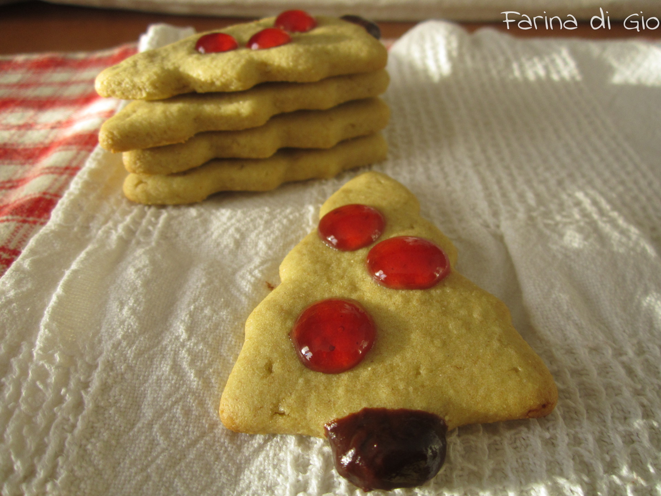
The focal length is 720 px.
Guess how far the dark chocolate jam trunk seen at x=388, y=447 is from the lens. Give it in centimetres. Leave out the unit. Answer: 12.3
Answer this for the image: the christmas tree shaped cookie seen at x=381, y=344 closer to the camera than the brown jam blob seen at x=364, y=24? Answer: yes
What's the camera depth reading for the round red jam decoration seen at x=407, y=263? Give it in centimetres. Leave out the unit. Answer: 14.8
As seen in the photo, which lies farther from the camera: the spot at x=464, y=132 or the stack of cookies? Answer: spot at x=464, y=132
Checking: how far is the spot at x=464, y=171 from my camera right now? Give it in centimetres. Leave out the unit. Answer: 19.9
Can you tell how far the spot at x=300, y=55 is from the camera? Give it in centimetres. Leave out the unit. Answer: 17.7
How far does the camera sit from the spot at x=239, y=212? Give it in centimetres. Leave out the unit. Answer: 18.1
